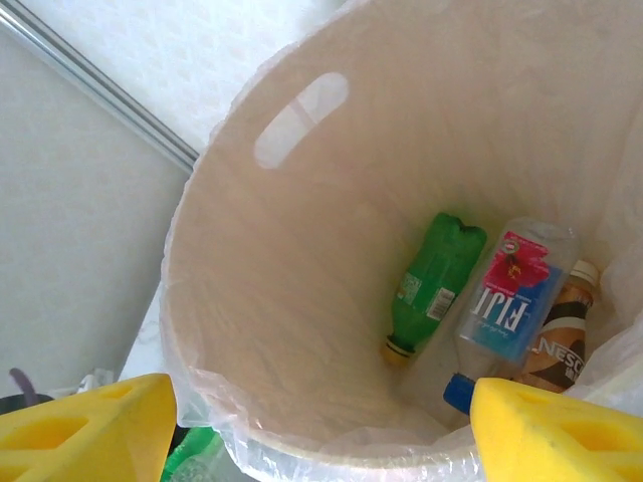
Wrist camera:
**Question:** From the camera's view, does the green bottle near x=434, y=281 sit left or right of the gripper?
**Answer:** Right

**Question:** Would 10 cm of travel straight ahead put the fingertips further forward than the green bottle near x=434, y=281? True or false?
**Answer:** False

**Question:** To reach the brown-labelled bottle near x=563, y=341, does the green bottle near x=434, y=281 need to go left or right, judging by the image?
**Answer:** Right

